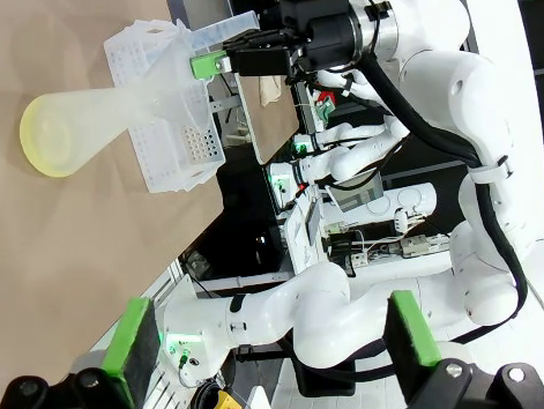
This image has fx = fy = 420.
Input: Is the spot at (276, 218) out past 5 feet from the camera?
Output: Yes
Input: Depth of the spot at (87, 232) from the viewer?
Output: 1.7 feet
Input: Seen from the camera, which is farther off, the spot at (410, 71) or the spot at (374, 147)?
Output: The spot at (374, 147)
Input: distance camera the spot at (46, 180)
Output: 1.5 feet
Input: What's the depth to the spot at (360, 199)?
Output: 10.1 feet
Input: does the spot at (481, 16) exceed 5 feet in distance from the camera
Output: Yes
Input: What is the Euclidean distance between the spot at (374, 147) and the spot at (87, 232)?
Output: 4.7 feet
